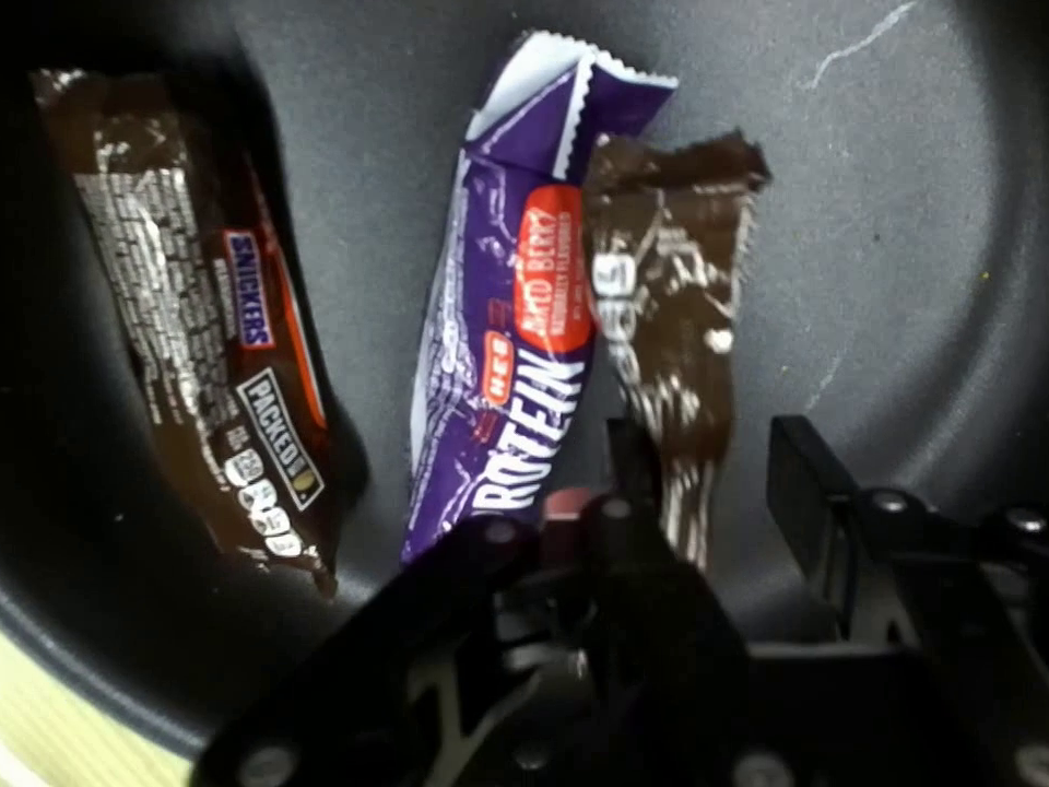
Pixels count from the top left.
From one end to the other, the brown-wrapped bar located at (160, 167) is roughly 11.9 cm.
Between the black pan located at (1000, 320) and the purple protein bar located at (509, 324), the one that lies farther from the camera is the black pan.
